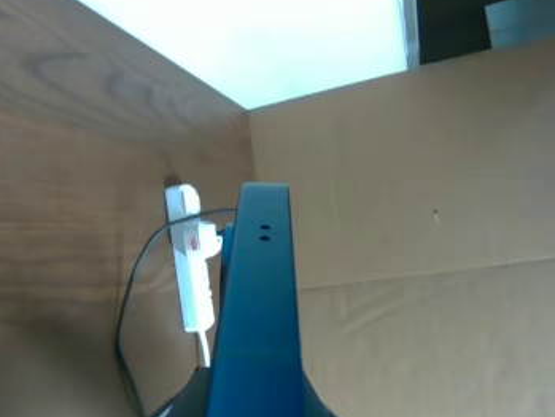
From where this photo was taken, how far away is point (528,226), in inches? Looks like 38.3 in.
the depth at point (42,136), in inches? Maybe 19.6 in.
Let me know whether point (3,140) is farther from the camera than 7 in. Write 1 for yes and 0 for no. 1
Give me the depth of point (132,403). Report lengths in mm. Maybe 570 mm.
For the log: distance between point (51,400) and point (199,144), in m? I get 0.519 m.
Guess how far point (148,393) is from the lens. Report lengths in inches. The camera is 23.8 in from point (148,393).
